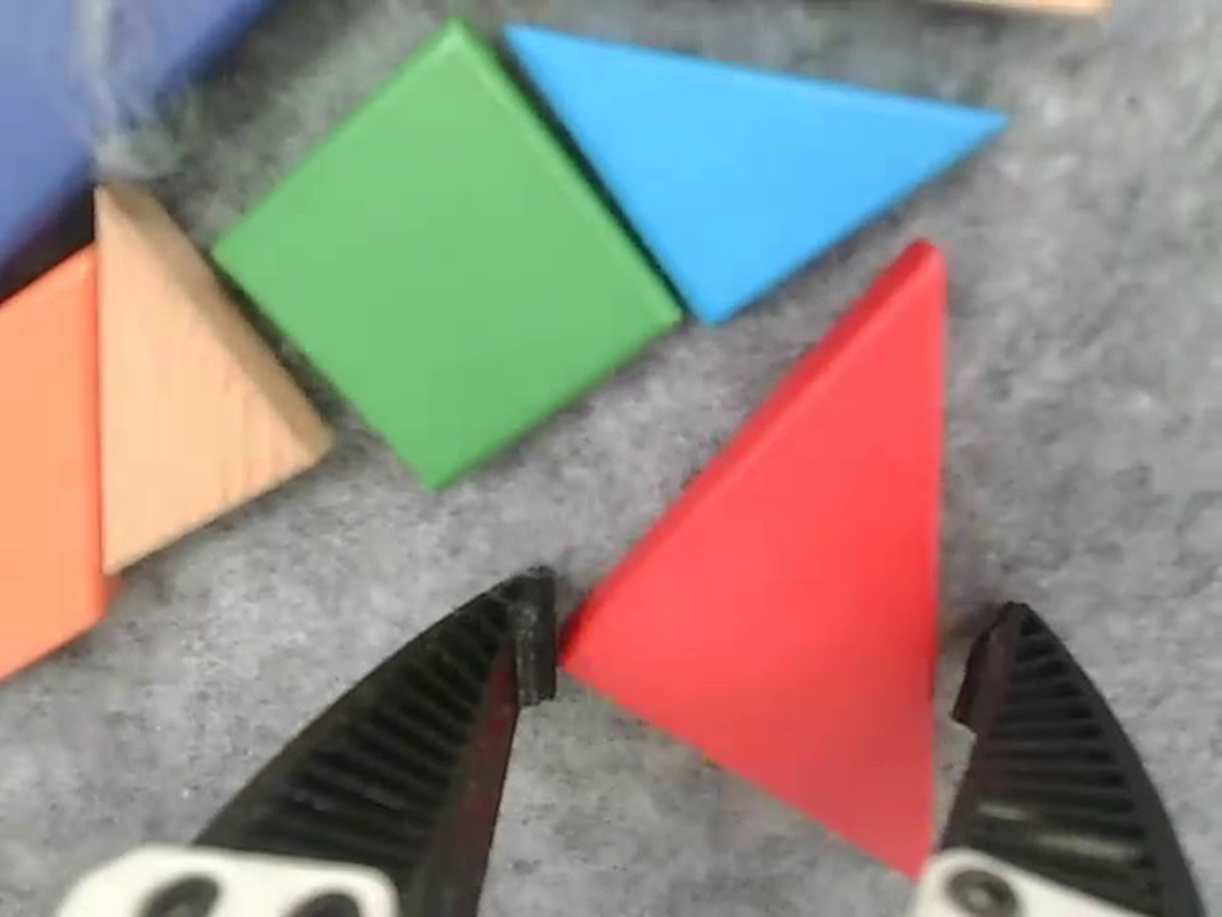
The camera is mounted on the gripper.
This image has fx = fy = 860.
Suppose something hits the small triangle at (210, 425) on the side next to the green square. Does the small triangle at (210, 425) move right or left in the image? Answer: Left.
Cutting away the image from the bottom up, is the red triangle at (766, 625) gone before the green square? Answer: Yes.
Would pushing the red triangle at (766, 625) away from the green square send it rightward in this image? Answer: Yes.
To swap the places of the red triangle at (766, 625) and the small triangle at (210, 425), which way in the image must the red triangle at (766, 625) move, left or right? Answer: Left.
